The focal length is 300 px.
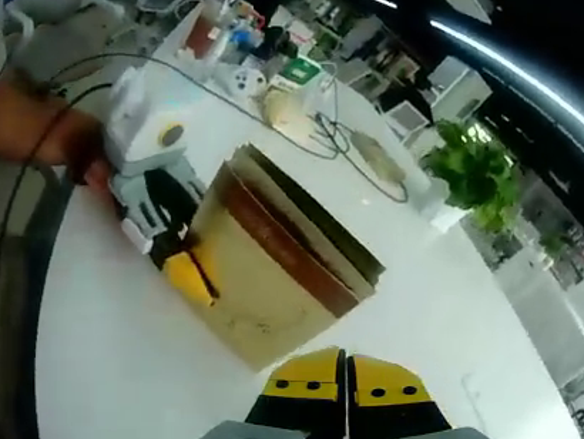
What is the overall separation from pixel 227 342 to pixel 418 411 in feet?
0.752

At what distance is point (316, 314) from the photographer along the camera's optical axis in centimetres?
19.8

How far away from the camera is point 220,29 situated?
0.609m

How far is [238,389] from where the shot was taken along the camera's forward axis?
0.239 m

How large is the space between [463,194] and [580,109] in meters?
3.650

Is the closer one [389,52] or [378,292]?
[378,292]

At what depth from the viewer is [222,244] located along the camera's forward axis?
21.7 cm

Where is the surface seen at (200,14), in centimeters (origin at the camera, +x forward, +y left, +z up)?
(59.9, 25.6, 48.7)

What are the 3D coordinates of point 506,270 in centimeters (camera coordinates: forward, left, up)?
(244.1, -209.9, -54.1)

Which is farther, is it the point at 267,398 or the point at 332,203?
the point at 332,203

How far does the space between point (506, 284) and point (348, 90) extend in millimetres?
2407

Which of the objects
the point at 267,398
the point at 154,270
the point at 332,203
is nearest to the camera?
the point at 267,398

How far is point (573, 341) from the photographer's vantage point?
0.659 metres

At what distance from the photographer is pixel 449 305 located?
1.865 ft

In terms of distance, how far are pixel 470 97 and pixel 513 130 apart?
3.291 ft

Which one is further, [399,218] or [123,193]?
[399,218]

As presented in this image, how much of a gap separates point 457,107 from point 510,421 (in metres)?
5.011

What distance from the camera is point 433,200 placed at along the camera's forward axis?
826mm

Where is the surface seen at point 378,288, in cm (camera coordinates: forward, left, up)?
(46.9, -13.7, -11.4)

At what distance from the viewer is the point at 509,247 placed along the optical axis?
2.882 meters

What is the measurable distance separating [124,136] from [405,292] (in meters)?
0.490

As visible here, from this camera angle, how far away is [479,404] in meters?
0.380

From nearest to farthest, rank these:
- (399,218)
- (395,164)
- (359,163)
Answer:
(399,218)
(359,163)
(395,164)
